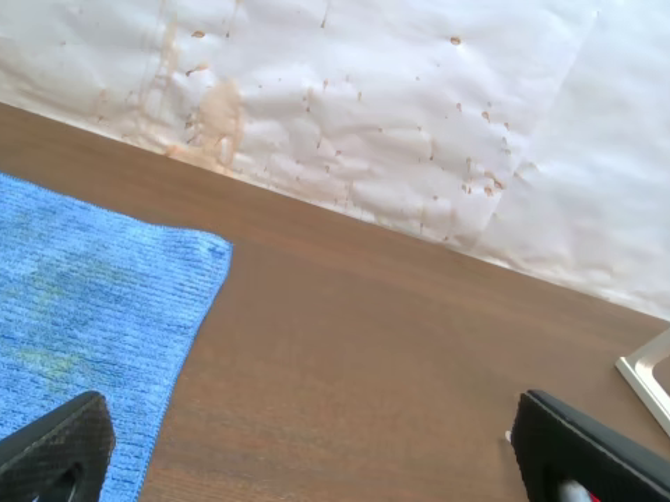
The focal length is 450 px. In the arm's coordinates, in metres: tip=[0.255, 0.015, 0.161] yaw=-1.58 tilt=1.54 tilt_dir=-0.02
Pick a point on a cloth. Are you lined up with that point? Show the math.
Cloth: at (4, 321)
Where the gripper would land, going straight down: below the picture
Offset right in the picture ≈ -0.161 m
Offset up in the picture ≈ 0.157 m
Picture right, in the arm's axes = (cos(yaw), sin(yaw)) = (cos(-1.58), sin(-1.58)) = (-0.009, -1.000)
Picture up, in the arm's axes = (-sin(yaw), cos(yaw)) = (1.000, -0.009)
Move = offset right × picture right + offset up × picture up = -0.161 × (-0.009, -1.000) + 0.157 × (1.000, -0.009) = (0.158, 0.160) m
Goal = tip + move = (0.255, 0.015) + (0.158, 0.160) = (0.413, 0.175) m
Length of the move = √(0.158² + 0.160²) = 0.225 m
Lined up (within 0.02 m)? 0.225 ≥ 0.02, so no
